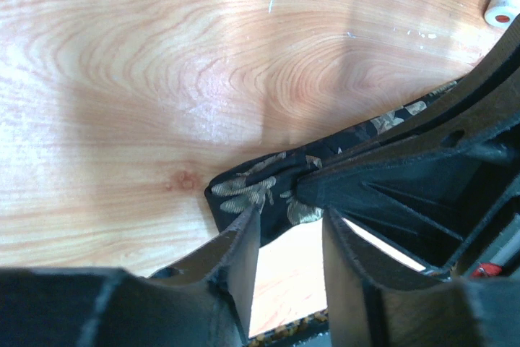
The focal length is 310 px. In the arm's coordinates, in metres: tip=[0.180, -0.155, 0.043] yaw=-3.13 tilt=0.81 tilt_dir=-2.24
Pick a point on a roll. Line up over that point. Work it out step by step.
Roll: at (501, 16)
Spot straight below the gripper: (275, 202)
Gap right in the image ≈ 0.208 m
Gap up in the image ≈ 0.112 m
Image right, in the arm's axes = (cos(yaw), sin(yaw)) = (cos(-3.13), sin(-3.13)) = (-1.000, -0.012)
Image up, in the arm's axes = (-sin(yaw), cos(yaw)) = (0.012, -1.000)
Move = gap right * image right + gap up * image up = 0.208 * (-1.000, -0.012) + 0.112 * (0.012, -1.000) = (-0.207, -0.114) m
New position = tip + move = (0.180, -0.155) + (-0.207, -0.114) = (-0.027, -0.269) m
Distance to move = sqrt((-0.207)^2 + (-0.114)^2) = 0.236 m
Lined up already (within 0.02 m)? 0.236 >= 0.02, so no
